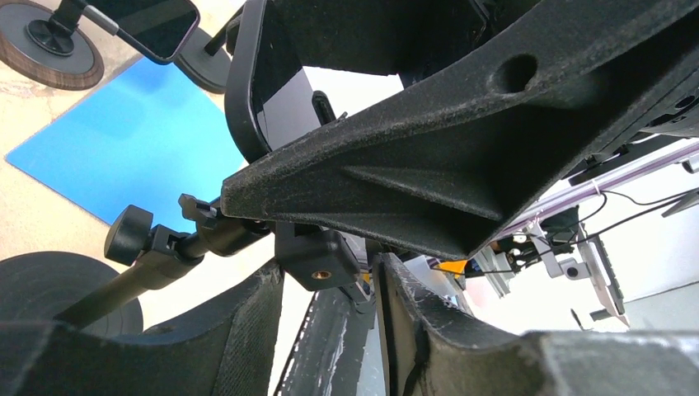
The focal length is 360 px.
Coming at the black phone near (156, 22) from the side nearest the gripper: is that from the right or left in the image?
Right.
A puck slides from the stand near (49, 53) horizontally toward the right border of the image. Will it go over the image's central vertical line?
Yes.
